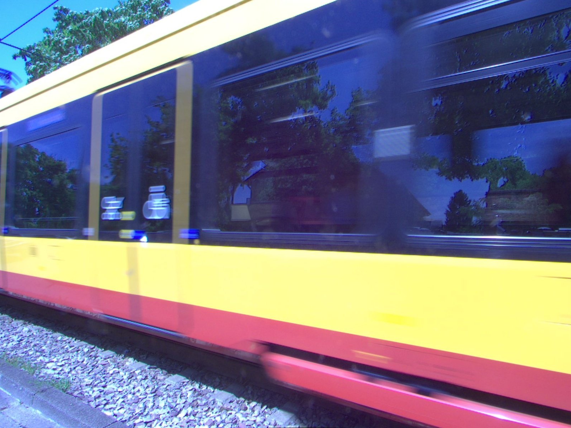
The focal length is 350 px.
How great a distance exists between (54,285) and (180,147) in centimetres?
283

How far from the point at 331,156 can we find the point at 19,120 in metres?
5.27

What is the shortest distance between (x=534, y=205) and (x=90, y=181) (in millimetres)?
4556

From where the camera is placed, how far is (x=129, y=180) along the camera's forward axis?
16.2 feet

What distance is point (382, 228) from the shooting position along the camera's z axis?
6.89 ft

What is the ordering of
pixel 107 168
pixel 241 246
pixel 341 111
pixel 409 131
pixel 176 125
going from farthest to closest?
pixel 409 131 > pixel 107 168 > pixel 176 125 > pixel 241 246 > pixel 341 111

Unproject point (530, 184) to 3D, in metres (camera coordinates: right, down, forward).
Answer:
(1.24, -0.14, 1.71)

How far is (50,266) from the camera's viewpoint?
4.62 m

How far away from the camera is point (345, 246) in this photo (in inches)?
85.2

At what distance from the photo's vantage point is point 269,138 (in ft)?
17.5

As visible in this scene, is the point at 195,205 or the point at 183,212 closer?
the point at 183,212

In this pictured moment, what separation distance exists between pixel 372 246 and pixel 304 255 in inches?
20.0

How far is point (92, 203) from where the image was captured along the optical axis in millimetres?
4461

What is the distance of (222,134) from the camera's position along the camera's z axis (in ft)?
13.4

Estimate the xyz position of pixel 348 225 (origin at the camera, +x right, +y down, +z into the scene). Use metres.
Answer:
(0.40, 0.07, 2.17)

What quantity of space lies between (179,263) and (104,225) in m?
1.25

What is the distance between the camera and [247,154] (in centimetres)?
594

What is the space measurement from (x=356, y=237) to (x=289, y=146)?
351cm

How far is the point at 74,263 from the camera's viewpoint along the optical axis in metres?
4.25

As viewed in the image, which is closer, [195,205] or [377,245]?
[377,245]

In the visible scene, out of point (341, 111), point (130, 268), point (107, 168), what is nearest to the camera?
point (341, 111)

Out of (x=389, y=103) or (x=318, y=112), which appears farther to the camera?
(x=318, y=112)

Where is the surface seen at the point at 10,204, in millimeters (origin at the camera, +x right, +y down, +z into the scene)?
(-4302, -143, 5757)
